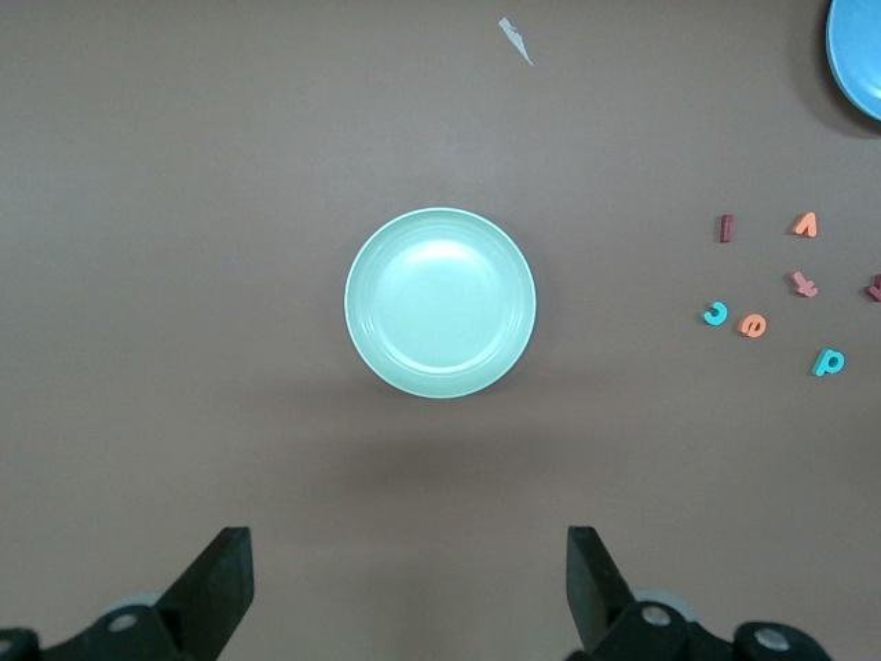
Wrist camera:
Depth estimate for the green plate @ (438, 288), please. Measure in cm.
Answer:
Close to 56.8 cm.
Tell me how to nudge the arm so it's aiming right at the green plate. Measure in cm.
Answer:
About 0.3 cm to the right and 7.7 cm up.
